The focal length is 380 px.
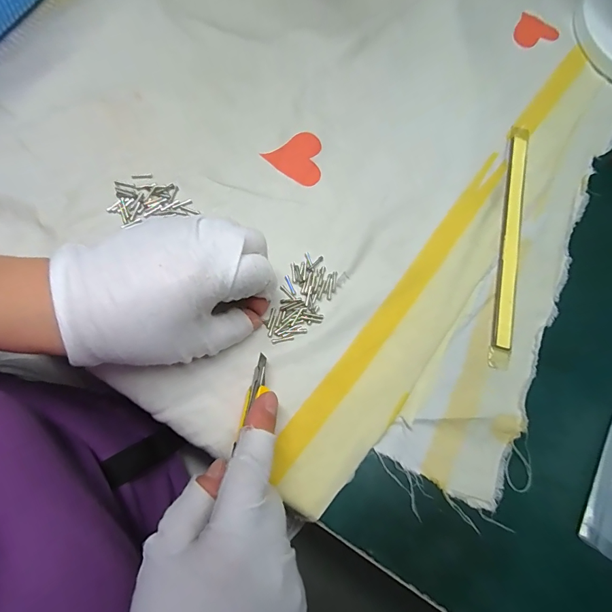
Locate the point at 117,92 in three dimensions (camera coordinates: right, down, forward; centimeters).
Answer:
(-14.9, -16.9, 30.3)

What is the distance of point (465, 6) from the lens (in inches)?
14.06

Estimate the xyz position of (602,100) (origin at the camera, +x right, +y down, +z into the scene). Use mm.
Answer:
(266, -184, 345)

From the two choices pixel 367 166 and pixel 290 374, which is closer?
pixel 290 374

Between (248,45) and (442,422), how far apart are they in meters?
0.336

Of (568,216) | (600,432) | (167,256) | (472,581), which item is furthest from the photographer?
(568,216)

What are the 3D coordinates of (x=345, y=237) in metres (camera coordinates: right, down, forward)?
(0.029, -0.051, 0.284)

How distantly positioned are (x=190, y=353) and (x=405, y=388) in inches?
5.52

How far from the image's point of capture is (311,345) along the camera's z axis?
258 mm

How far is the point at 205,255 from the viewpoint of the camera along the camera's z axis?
8.07 inches

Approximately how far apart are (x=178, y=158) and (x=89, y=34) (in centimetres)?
14.6

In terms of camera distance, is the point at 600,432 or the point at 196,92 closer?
the point at 600,432

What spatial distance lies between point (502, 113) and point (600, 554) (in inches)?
12.95

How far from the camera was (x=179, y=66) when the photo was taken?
31.2cm

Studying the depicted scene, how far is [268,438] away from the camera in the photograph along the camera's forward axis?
209 millimetres

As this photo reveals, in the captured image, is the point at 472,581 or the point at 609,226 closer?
the point at 472,581

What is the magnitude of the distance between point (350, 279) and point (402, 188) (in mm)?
87

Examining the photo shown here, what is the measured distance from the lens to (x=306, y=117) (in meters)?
0.315

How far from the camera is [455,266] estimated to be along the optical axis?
28.3 centimetres

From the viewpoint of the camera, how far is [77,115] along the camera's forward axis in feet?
0.951

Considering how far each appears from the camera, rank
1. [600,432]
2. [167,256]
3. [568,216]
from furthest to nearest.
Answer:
[568,216] → [600,432] → [167,256]

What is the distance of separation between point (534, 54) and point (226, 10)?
279 millimetres

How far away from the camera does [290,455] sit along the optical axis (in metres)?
0.239
